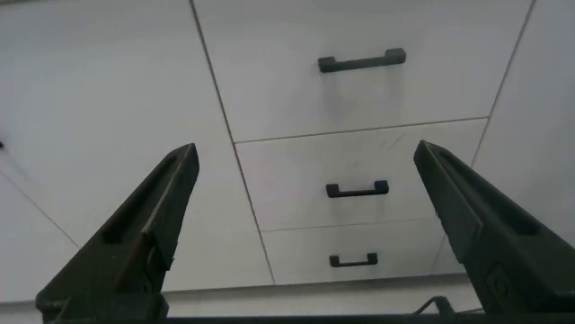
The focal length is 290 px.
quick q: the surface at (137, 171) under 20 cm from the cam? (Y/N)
N
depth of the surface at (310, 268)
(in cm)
67.3 cm from the camera.
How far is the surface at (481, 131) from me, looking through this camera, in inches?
I'd estimate 16.9 in.
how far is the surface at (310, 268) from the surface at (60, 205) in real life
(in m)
approx 0.508 m
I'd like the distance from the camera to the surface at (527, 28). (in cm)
Roughly 33.4 cm.
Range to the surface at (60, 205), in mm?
521 mm from the camera.
